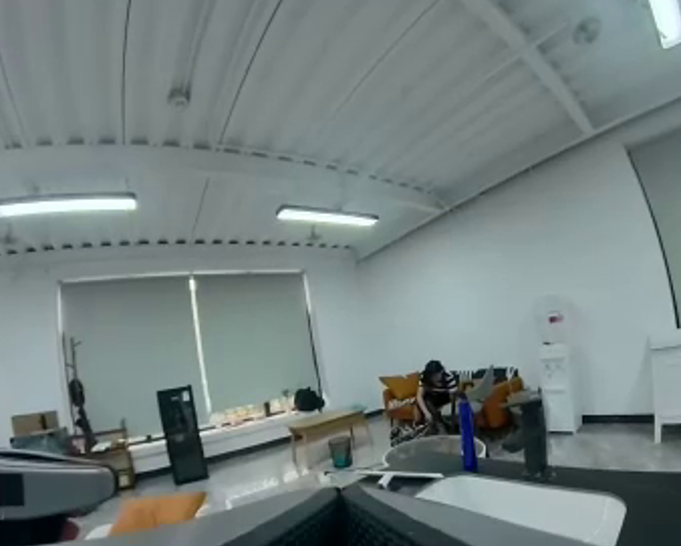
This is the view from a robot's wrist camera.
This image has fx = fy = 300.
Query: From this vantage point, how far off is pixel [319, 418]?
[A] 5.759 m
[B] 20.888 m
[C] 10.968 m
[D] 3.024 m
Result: D
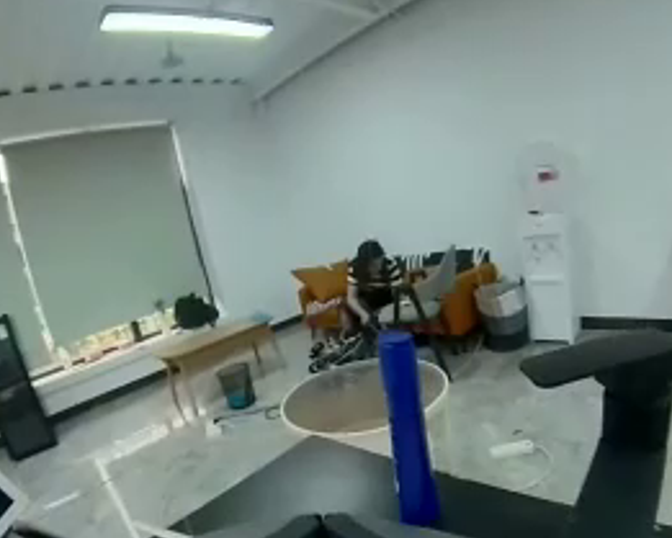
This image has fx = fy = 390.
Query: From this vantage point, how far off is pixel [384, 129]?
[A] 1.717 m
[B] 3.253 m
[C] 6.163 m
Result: B
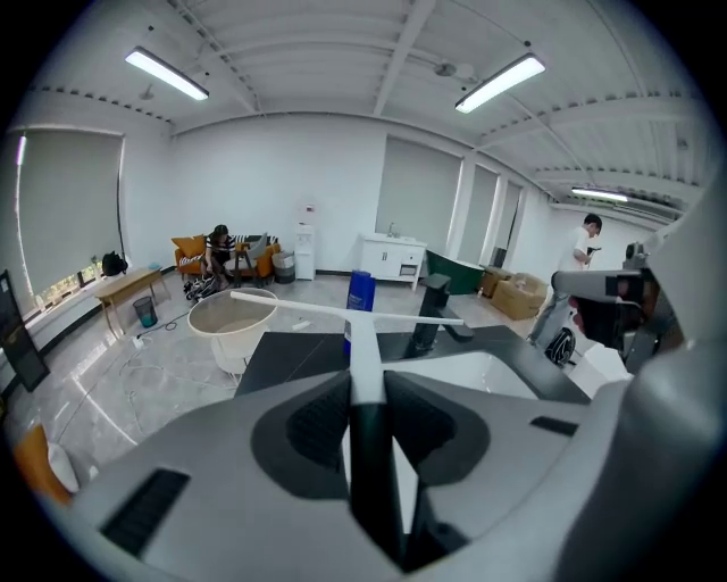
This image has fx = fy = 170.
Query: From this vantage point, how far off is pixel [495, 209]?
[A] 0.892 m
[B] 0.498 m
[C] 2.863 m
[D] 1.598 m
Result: C
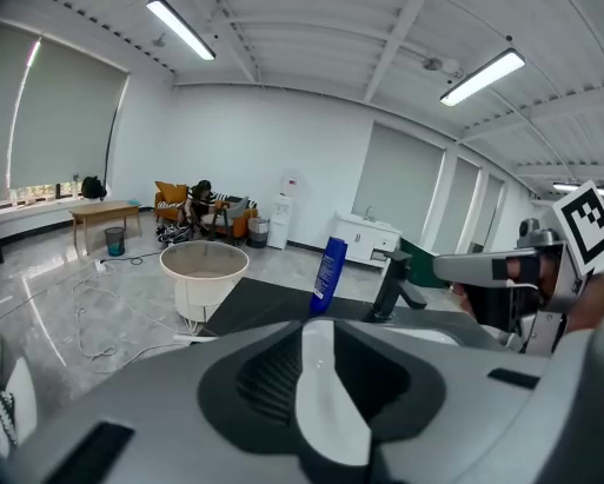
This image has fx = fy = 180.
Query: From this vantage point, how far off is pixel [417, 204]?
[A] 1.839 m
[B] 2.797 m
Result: B
